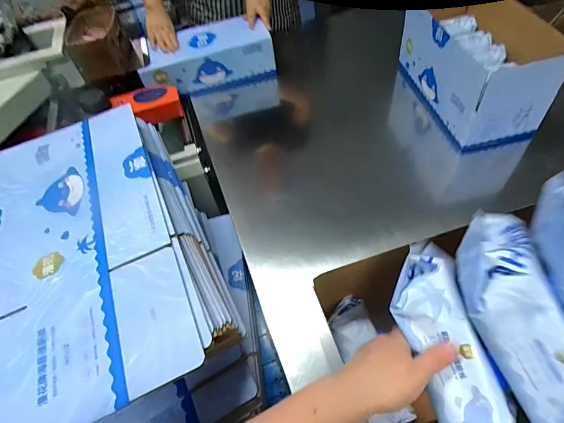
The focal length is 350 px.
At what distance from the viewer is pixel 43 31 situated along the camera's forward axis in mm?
1080

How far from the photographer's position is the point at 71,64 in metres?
1.017

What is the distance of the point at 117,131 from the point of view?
0.714 meters

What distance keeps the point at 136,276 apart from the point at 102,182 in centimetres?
22.3

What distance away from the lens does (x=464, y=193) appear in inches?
37.28

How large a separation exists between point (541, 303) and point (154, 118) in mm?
1050

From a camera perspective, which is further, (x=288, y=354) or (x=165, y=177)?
(x=165, y=177)

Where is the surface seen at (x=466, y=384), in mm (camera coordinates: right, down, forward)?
(174, 163, 333)

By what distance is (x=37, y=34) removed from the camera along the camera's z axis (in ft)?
3.475

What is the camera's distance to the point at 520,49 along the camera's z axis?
97.5cm

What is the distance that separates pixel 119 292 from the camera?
486 millimetres

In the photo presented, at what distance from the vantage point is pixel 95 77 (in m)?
1.071

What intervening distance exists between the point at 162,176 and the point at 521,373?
62.1 centimetres

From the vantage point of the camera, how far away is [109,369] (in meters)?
0.430

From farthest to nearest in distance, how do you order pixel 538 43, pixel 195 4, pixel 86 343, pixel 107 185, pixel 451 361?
pixel 195 4, pixel 538 43, pixel 107 185, pixel 86 343, pixel 451 361

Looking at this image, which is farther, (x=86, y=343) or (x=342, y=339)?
(x=342, y=339)

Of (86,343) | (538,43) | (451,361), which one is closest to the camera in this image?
(451,361)

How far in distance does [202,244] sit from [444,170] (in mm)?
701

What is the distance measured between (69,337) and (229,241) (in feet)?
2.039

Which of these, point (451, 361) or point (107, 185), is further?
point (107, 185)

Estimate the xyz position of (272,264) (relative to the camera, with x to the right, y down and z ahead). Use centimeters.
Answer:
(-2.0, 11.2, 74.9)

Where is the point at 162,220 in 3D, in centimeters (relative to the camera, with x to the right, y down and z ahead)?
(-18.9, 1.4, 56.0)

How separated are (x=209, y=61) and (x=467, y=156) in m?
0.804
